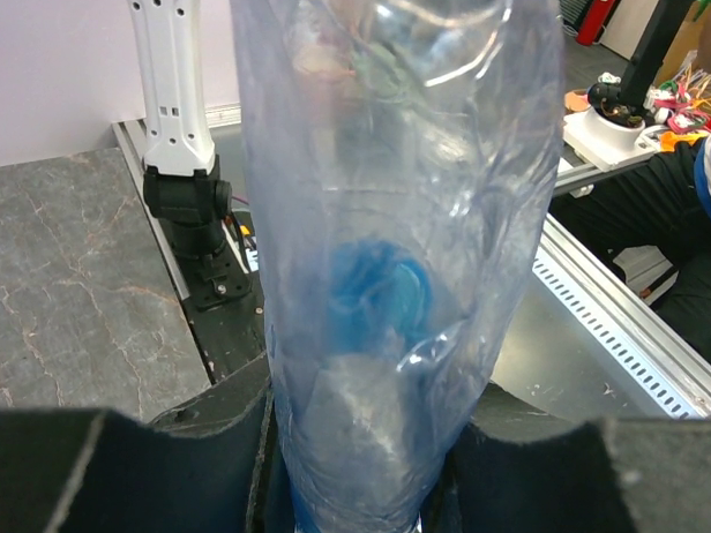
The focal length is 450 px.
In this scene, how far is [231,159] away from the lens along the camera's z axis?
731mm

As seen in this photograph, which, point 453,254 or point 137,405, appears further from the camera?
point 137,405

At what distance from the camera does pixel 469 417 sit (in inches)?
2.91

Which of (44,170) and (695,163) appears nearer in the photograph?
(44,170)

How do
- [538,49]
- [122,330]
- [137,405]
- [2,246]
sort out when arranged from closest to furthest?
[538,49] → [137,405] → [122,330] → [2,246]

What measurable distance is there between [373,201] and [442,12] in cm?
2.7

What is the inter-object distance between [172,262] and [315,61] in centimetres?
56.4

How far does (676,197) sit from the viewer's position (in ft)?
2.918

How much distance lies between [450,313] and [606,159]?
0.890m

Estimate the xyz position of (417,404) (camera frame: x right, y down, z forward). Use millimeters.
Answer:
(10, 22, 70)

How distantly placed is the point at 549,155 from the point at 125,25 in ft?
2.479

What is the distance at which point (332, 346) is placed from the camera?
68 mm

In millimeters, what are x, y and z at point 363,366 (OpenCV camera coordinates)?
(1, 15, 68)

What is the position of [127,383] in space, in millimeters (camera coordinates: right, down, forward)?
(-237, 122, 471)

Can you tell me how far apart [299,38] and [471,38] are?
0.024m

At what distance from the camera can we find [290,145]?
65 millimetres

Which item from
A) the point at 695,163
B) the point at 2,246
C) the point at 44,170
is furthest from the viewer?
the point at 695,163

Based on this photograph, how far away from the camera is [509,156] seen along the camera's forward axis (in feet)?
0.220

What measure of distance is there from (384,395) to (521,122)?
4.6 centimetres

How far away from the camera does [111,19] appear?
2.073 ft

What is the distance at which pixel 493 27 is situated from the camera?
63 mm

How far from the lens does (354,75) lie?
62 mm

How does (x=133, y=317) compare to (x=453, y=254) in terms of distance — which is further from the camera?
(x=133, y=317)
